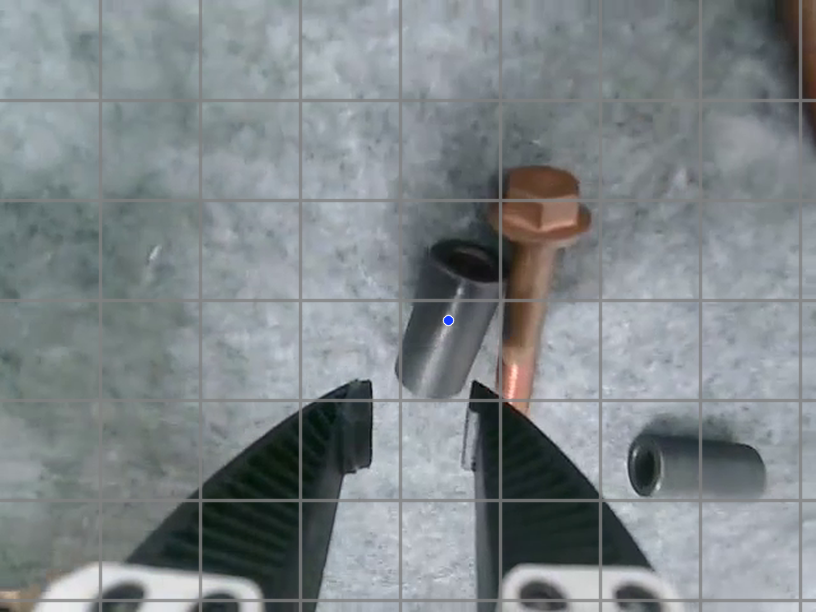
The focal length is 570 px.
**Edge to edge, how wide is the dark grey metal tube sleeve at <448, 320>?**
17 mm.

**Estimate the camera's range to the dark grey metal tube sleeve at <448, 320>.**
125 mm.

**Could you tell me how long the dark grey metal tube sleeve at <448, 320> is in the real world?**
39 mm.

